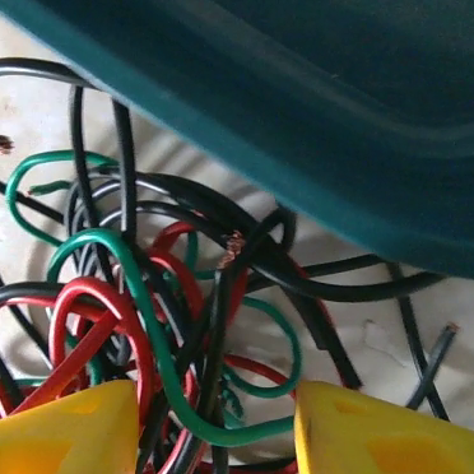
the teal bin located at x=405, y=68 alignment move from the tool axis	4.8 cm right, then 5.1 cm up.
gripper advance to level with the teal bin	6.1 cm.
